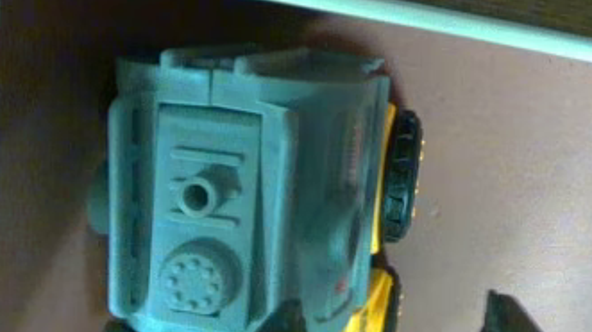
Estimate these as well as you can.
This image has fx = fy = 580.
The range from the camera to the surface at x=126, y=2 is 16.6 centimetres.
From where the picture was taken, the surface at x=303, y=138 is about 9.9 centimetres away.
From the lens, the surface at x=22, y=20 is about 17.4 centimetres away.
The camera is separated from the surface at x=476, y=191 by 15.9 centimetres.
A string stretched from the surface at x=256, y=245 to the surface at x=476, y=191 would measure 8.1 centimetres.
